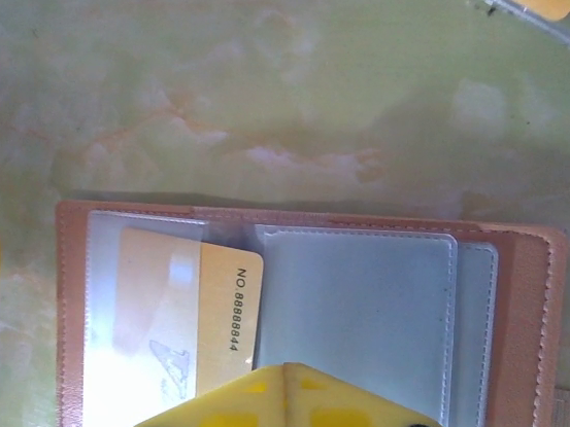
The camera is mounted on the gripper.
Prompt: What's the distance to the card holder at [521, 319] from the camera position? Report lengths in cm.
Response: 10.2 cm

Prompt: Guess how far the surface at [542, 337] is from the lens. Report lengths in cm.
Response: 10.1 cm

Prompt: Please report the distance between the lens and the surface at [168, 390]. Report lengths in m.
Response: 0.137 m

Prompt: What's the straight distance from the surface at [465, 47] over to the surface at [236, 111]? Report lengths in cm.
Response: 6.7 cm

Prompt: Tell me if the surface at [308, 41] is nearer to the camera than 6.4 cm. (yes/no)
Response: No

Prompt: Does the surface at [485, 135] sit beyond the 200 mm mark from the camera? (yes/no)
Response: No

